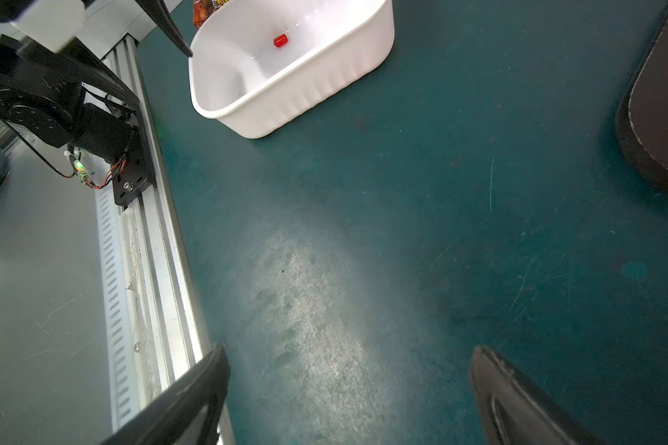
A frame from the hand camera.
tool-frame move to the white storage box at (247, 63) (cm) = 14 to the left, 11 up, 35 forward
